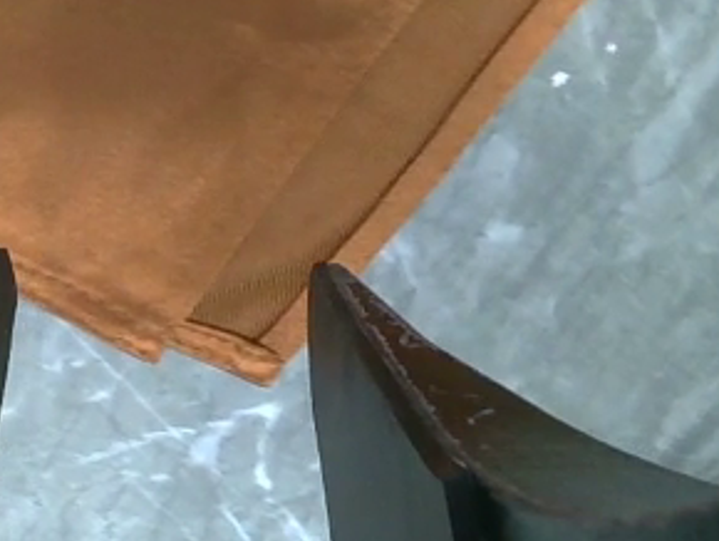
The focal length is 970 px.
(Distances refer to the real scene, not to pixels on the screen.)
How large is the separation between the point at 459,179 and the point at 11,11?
0.309ft

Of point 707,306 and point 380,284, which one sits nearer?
point 380,284

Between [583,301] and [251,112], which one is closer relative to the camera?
[251,112]

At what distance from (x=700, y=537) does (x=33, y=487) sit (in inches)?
7.73

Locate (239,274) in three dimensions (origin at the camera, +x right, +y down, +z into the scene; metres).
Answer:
(-0.025, 0.001, 0.200)

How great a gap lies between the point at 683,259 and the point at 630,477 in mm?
155

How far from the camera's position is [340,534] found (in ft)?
0.408

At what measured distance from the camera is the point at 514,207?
0.681ft

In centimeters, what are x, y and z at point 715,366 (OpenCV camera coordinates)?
(8.1, 2.1, 24.3)

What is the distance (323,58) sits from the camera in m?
0.180

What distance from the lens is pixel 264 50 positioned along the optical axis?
0.177m

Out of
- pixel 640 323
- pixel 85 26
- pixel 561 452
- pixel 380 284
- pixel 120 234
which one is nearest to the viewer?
pixel 561 452

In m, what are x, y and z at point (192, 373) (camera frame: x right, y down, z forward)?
(-0.036, 0.022, 0.210)

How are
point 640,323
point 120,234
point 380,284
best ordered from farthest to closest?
point 640,323
point 380,284
point 120,234

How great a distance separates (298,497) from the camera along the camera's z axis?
0.771ft

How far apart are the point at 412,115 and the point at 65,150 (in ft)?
0.221

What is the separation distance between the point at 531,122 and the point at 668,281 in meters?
0.053

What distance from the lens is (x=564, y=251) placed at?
216mm

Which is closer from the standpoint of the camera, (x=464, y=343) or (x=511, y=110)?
(x=511, y=110)

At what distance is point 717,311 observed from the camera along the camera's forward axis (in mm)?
235

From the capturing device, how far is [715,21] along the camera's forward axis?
0.645 feet

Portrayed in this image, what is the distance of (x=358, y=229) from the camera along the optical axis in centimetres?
20.1

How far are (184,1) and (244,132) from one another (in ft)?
0.093
